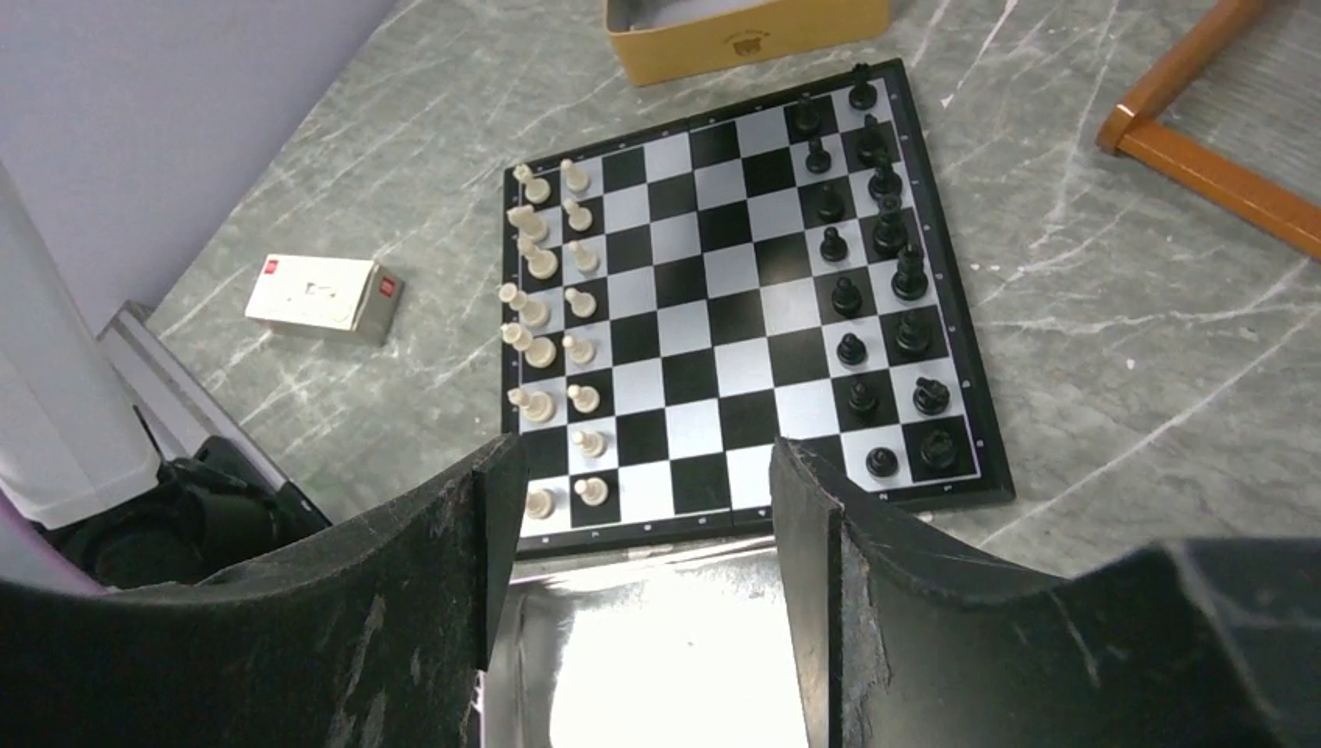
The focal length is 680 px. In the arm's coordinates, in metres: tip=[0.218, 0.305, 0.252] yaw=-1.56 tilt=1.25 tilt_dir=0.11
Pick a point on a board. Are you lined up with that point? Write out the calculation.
Board: at (717, 374)
Spot straight below the gripper: (797, 559)
Gap right in the image ≈ -0.037 m
Gap up in the image ≈ 0.103 m
Image right, in the arm's axes = (cos(yaw), sin(yaw)) = (cos(-1.56), sin(-1.56)) = (0.011, -1.000)
Image up, in the arm's axes = (-sin(yaw), cos(yaw)) = (1.000, 0.011)
Move = gap right · image right + gap up · image up = -0.037 · (0.011, -1.000) + 0.103 · (1.000, 0.011) = (0.103, 0.038) m
New position = tip + move = (0.218, 0.305) + (0.103, 0.038) = (0.321, 0.343) m
Length of the move = √(0.103² + 0.038²) = 0.110 m
Lined up (within 0.02 m)? 0.110 ≥ 0.02, so no
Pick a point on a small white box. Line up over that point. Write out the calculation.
Small white box: at (323, 296)
Spot straight below the gripper: (797, 559)
Gap right in the image ≈ -0.323 m
Gap up in the image ≈ 0.189 m
Image right, in the arm's axes = (cos(yaw), sin(yaw)) = (cos(-1.56), sin(-1.56)) = (0.011, -1.000)
Image up, in the arm's axes = (-sin(yaw), cos(yaw)) = (1.000, 0.011)
Move = gap right · image right + gap up · image up = -0.323 · (0.011, -1.000) + 0.189 · (1.000, 0.011) = (0.185, 0.325) m
New position = tip + move = (0.218, 0.305) + (0.185, 0.325) = (0.403, 0.630) m
Length of the move = √(0.185² + 0.325²) = 0.374 m
Lined up already (within 0.02 m)? 0.374 ≥ 0.02, so no
